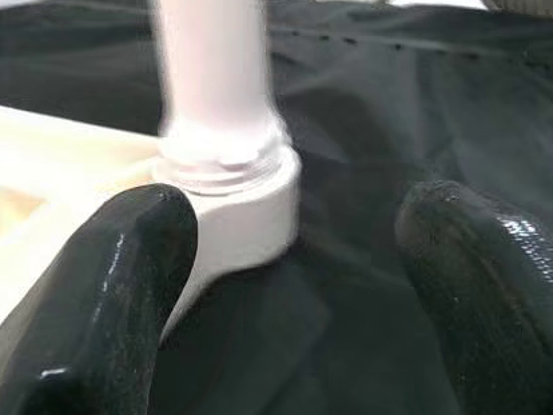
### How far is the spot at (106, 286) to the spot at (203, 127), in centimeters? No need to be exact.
approximately 11cm

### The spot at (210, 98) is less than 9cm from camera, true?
no

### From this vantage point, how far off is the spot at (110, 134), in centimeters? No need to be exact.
approximately 22cm

